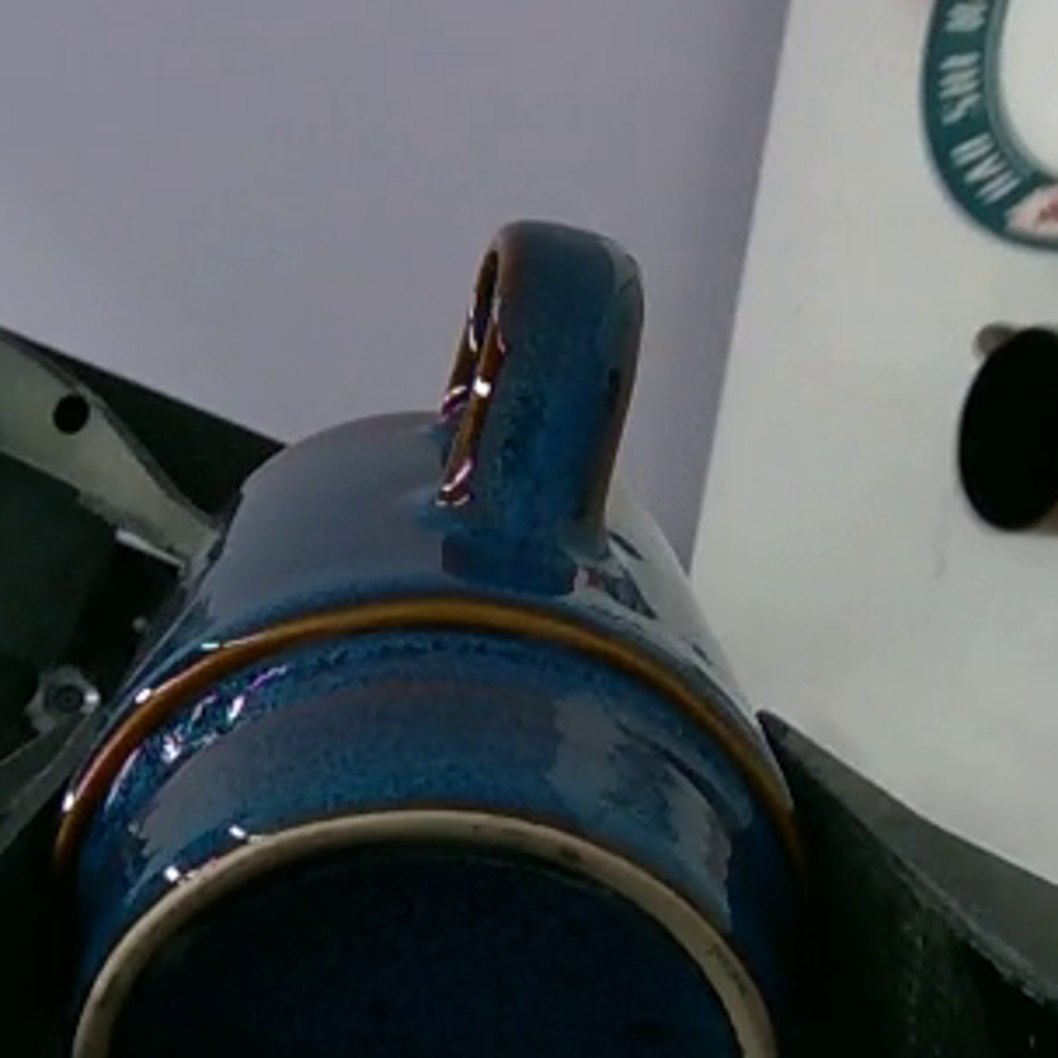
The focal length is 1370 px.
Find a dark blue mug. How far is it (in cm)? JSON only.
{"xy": [426, 847], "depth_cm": 8.9}
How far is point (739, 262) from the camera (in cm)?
89.2
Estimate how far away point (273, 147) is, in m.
0.815
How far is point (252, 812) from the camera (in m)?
0.092
